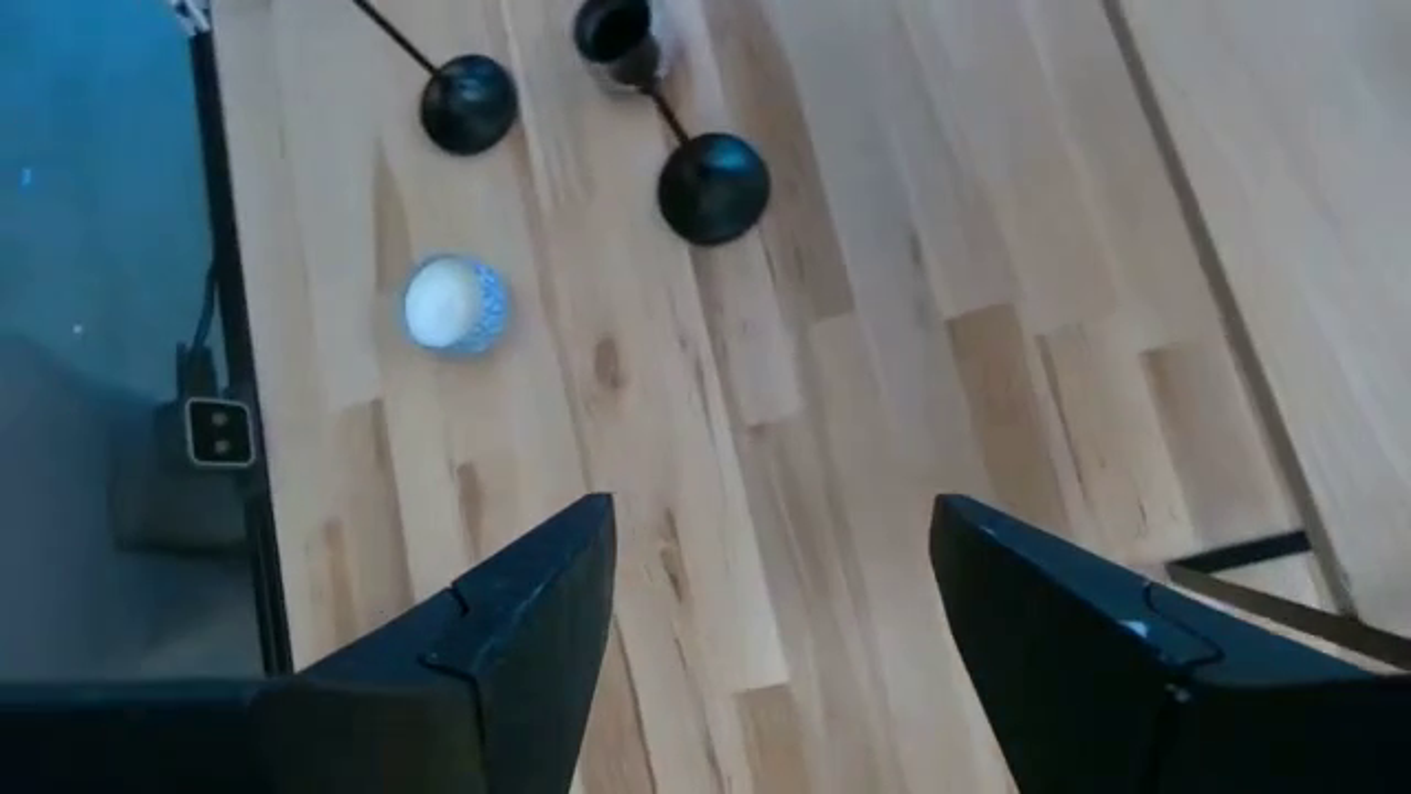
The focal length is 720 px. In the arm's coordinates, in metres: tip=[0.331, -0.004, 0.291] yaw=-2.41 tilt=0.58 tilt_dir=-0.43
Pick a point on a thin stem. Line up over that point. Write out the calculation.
Thin stem: pixel (677, 133)
Going straight down, the gripper lands at: (873, 523)
Offset right in the picture ≈ -0.111 m
Offset up in the picture ≈ 0.238 m
Picture right, in the arm's axes = (cos(yaw), sin(yaw)) = (cos(-2.41), sin(-2.41)) = (-0.744, -0.668)
Picture up, in the arm's axes = (-sin(yaw), cos(yaw)) = (0.668, -0.744)
Move = offset right × picture right + offset up × picture up = -0.111 × (-0.744, -0.668) + 0.238 × (0.668, -0.744) = (0.242, -0.103) m
Target = tip + move = (0.331, -0.004) + (0.242, -0.103) = (0.573, -0.107) m
Length of the move = √(0.242² + (-0.103)²) = 0.263 m
Lined up before moving (within 0.02 m)? 0.263 ≥ 0.02, so no
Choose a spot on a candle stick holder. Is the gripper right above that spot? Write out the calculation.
Candle stick holder: pixel (713, 184)
Going straight down, the gripper lands at: (873, 523)
Offset right in the picture ≈ -0.084 m
Offset up in the picture ≈ 0.195 m
Picture right, in the arm's axes = (cos(yaw), sin(yaw)) = (cos(-2.41), sin(-2.41)) = (-0.744, -0.668)
Picture up, in the arm's axes = (-sin(yaw), cos(yaw)) = (0.668, -0.744)
Move = offset right × picture right + offset up × picture up = -0.084 × (-0.744, -0.668) + 0.195 × (0.668, -0.744) = (0.193, -0.089) m
Target = tip + move = (0.331, -0.004) + (0.193, -0.089) = (0.524, -0.093) m
Length of the move = √(0.193² + (-0.089)²) = 0.213 m
Lined up (within 0.02 m)? 0.213 ≥ 0.02, so no
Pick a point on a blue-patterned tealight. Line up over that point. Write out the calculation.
Blue-patterned tealight: pixel (457, 290)
Going straight down, the gripper lands at: (873, 523)
Offset right in the picture ≈ -0.241 m
Offset up in the picture ≈ 0.139 m
Picture right, in the arm's axes = (cos(yaw), sin(yaw)) = (cos(-2.41), sin(-2.41)) = (-0.744, -0.668)
Picture up, in the arm's axes = (-sin(yaw), cos(yaw)) = (0.668, -0.744)
Move = offset right × picture right + offset up × picture up = -0.241 × (-0.744, -0.668) + 0.139 × (0.668, -0.744) = (0.272, 0.058) m
Target = tip + move = (0.331, -0.004) + (0.272, 0.058) = (0.603, 0.054) m
Length of the move = √(0.272² + 0.058²) = 0.278 m
Lined up before moving (within 0.02 m)? 0.278 ≥ 0.02, so no
